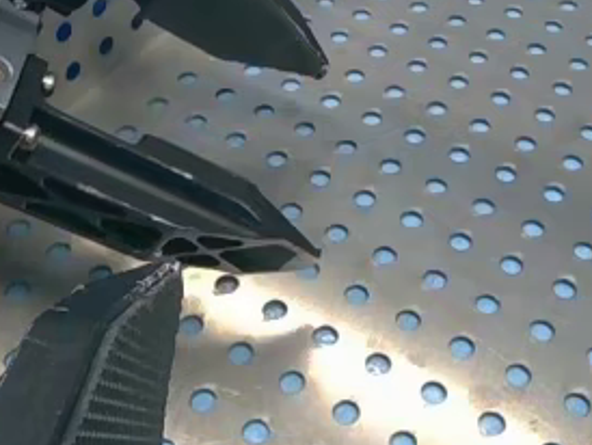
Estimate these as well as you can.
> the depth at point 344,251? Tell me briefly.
Measured from the camera, point 344,251 is 23.7 cm away.
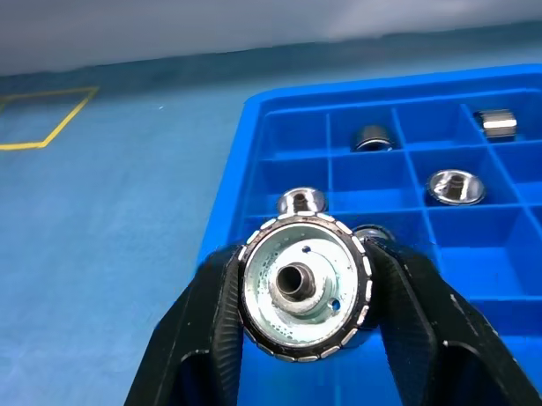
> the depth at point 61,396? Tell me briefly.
Measured from the camera, point 61,396 is 20.7 cm away.
